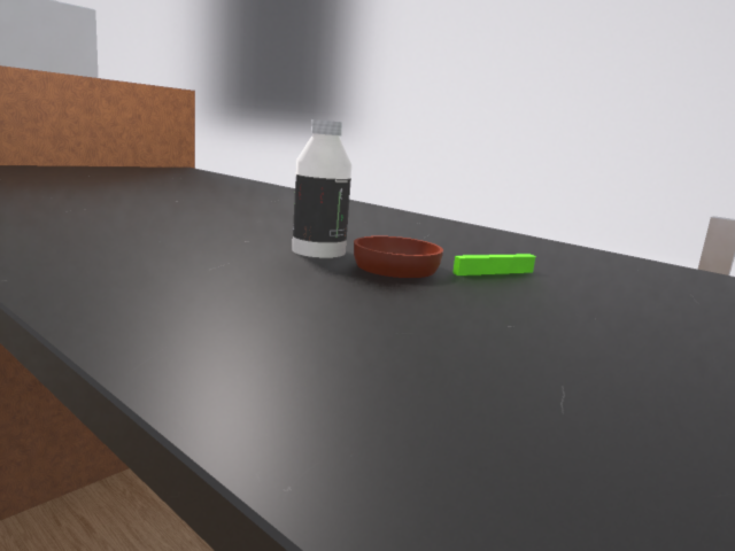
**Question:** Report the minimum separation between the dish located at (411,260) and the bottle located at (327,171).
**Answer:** roughly 0.7 inches

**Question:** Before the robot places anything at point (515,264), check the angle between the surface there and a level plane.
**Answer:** roughly 90 degrees

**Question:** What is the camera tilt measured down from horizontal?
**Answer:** roughly 15 degrees

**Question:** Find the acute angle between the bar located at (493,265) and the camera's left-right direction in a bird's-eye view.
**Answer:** roughly 25 degrees

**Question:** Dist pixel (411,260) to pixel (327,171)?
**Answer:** roughly 4.7 inches

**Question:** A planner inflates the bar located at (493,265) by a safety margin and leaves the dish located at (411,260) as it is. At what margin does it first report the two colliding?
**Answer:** roughly 0.5 inches

